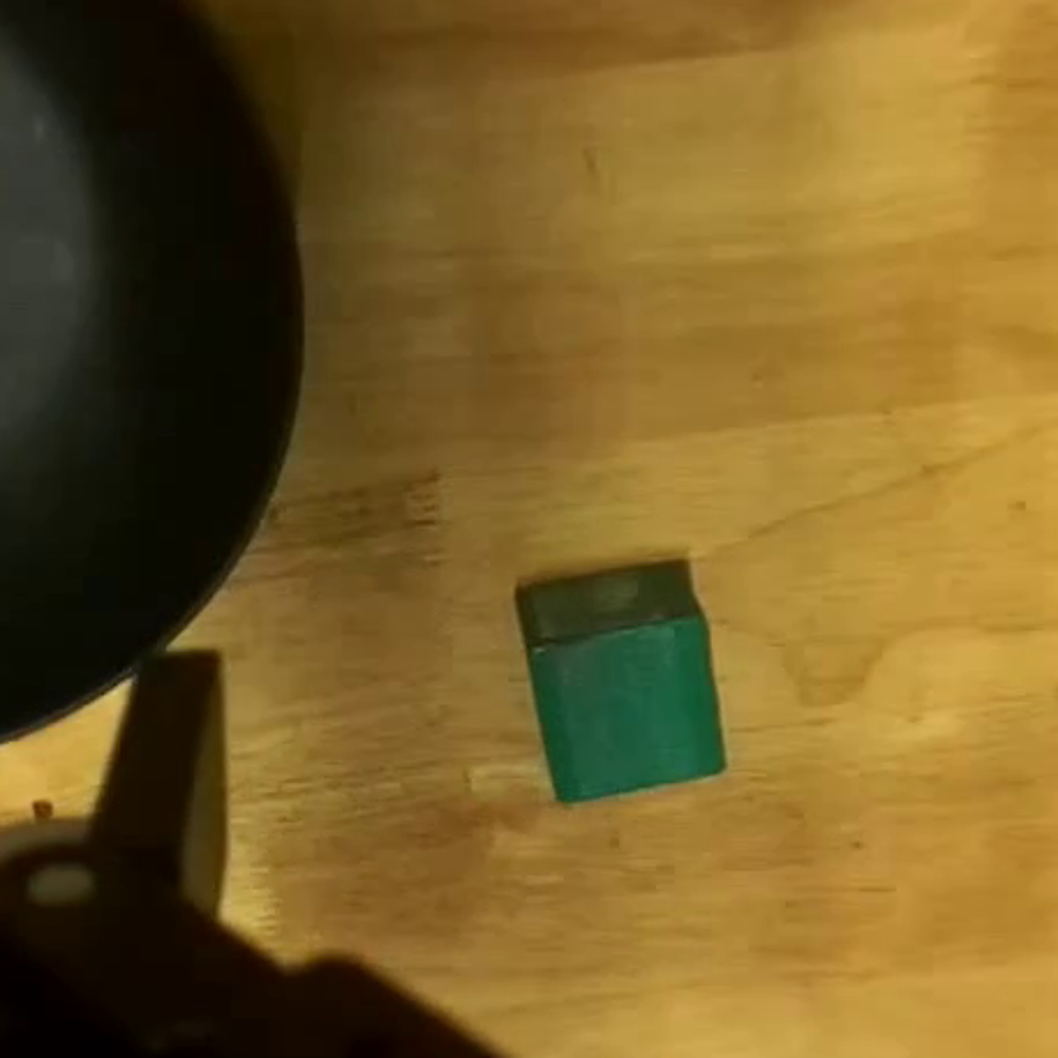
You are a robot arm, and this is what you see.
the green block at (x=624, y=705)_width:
3.9 centimeters.
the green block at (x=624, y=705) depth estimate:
35.9 centimeters.
